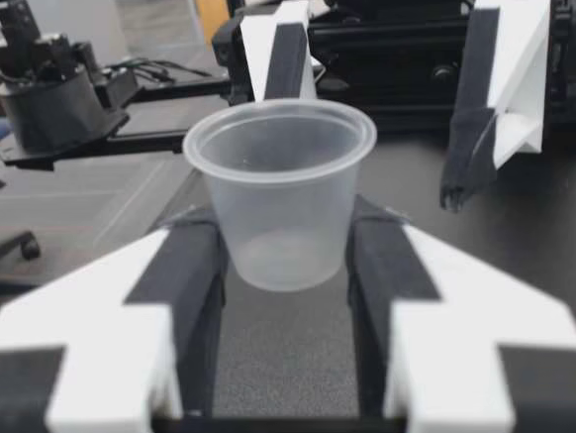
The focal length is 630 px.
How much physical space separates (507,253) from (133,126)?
0.540 m

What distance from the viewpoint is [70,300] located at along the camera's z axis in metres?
0.072

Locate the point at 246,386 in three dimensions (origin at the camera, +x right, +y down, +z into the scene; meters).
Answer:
(-0.023, 0.097, 0.357)

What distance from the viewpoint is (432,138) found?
0.610 m

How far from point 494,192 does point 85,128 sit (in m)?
0.436

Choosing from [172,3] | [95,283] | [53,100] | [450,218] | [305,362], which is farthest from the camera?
[172,3]

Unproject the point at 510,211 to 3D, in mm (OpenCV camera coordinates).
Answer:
(166, -4, 472)

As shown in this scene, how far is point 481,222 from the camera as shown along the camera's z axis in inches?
18.38

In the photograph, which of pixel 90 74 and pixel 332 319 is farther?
pixel 90 74

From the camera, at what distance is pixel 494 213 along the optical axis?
47.4 cm

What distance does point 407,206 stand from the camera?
0.507 m

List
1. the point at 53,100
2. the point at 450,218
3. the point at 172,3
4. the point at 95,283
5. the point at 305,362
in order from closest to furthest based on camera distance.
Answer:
the point at 95,283, the point at 305,362, the point at 450,218, the point at 53,100, the point at 172,3

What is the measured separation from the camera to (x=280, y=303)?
0.422 metres

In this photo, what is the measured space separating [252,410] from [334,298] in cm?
10.4

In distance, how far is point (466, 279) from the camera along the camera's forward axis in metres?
0.078

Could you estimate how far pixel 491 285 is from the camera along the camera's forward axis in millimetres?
76

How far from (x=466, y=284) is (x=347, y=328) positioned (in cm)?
31.6

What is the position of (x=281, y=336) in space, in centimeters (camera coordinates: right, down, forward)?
(-0.4, 7.4, 39.1)

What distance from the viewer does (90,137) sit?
2.264 feet

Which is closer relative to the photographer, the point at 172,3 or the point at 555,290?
the point at 555,290

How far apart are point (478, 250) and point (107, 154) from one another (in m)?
0.438

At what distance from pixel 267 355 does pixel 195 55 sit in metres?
3.114
